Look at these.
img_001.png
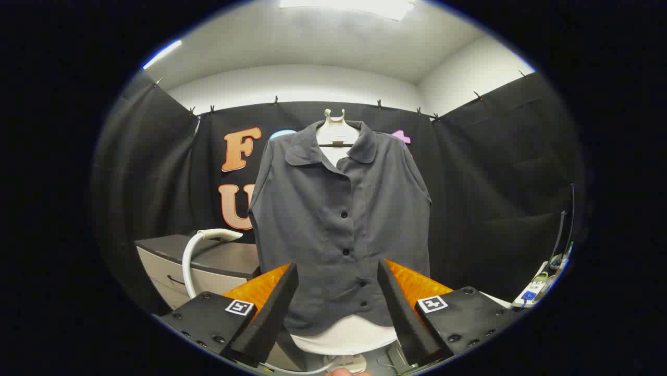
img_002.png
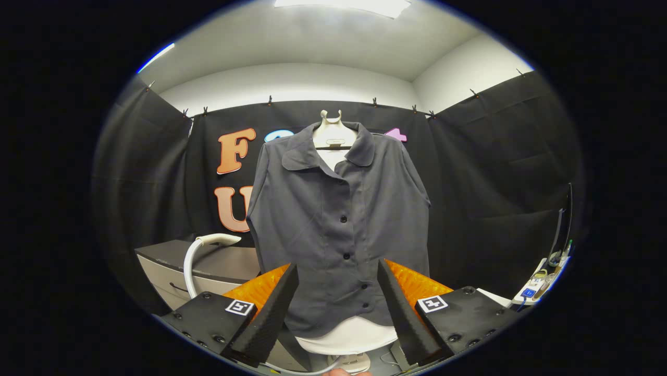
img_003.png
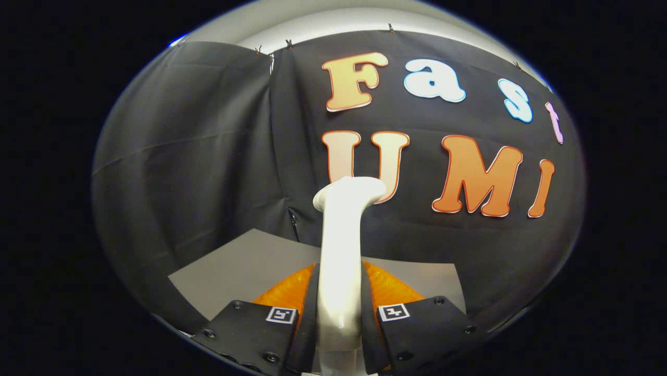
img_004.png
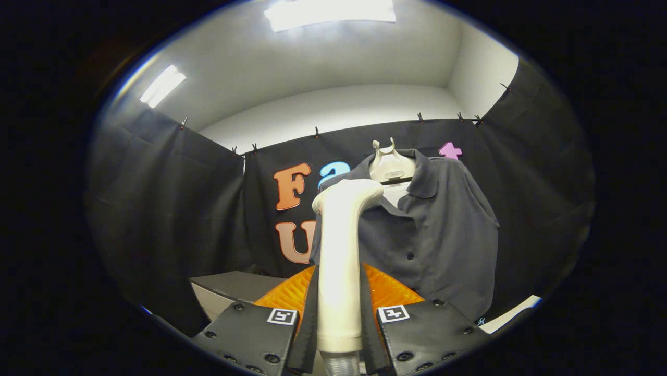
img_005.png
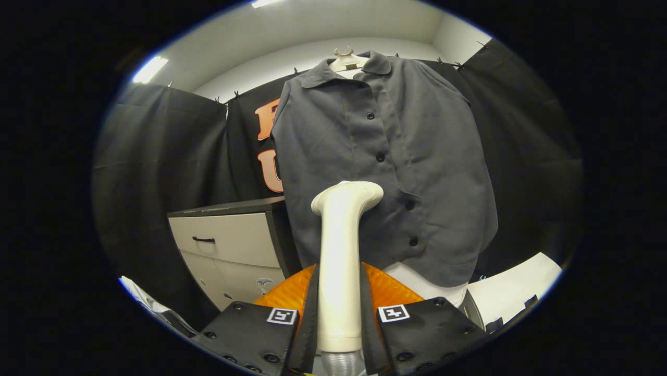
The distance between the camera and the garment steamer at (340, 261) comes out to 0.114 m.
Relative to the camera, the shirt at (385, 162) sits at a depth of 0.290 m.
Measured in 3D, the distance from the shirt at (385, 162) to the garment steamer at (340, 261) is 0.229 m.
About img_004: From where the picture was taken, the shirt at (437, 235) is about 0.312 m away.
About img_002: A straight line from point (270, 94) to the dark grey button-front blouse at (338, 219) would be 1.943 m long.
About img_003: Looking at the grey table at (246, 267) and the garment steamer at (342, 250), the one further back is the grey table.
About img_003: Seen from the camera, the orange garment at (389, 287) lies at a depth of 0.092 m.
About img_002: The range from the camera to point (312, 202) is 0.383 m.
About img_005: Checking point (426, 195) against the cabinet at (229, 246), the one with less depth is point (426, 195).
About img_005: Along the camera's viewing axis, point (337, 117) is 0.315 m out.
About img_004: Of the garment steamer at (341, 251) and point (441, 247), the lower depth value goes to the garment steamer at (341, 251).
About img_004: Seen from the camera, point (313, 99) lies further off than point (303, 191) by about 0.887 m.
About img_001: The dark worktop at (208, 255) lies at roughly 0.388 m from the camera.
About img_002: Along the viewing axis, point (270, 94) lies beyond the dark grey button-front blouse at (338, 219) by 1.132 m.
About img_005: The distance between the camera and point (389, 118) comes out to 0.289 m.
